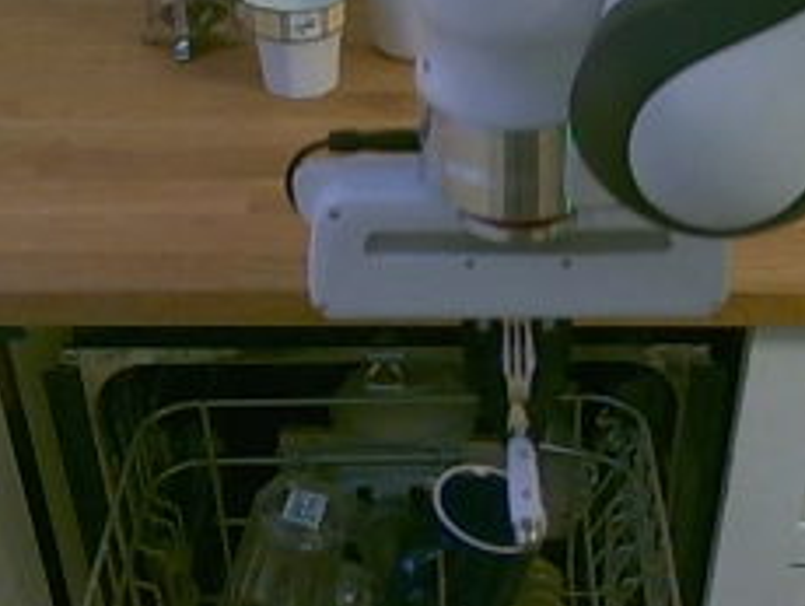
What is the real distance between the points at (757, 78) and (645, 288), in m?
0.219
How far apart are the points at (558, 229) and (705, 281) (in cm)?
7.5
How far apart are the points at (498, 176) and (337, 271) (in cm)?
10.8
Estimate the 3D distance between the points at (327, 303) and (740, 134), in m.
0.269
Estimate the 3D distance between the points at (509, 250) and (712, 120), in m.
0.203
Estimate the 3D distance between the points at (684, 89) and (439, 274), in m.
0.224
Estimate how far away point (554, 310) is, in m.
0.671
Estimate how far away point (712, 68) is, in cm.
44.6
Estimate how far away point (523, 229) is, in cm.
62.1
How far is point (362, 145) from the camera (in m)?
0.624
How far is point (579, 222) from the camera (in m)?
0.631
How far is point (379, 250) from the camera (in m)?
0.649
